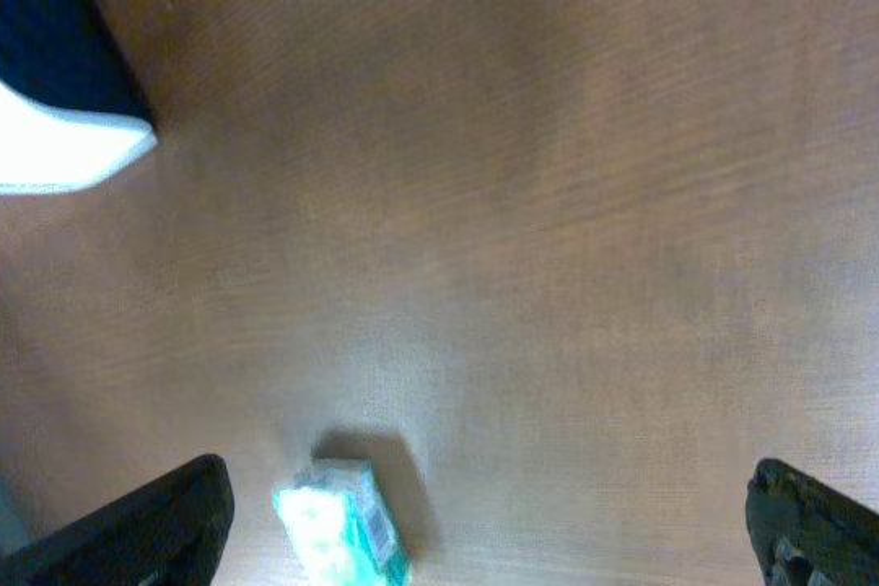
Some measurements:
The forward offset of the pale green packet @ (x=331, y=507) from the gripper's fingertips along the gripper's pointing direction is 4.8in.
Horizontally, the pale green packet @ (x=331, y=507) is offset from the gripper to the left.
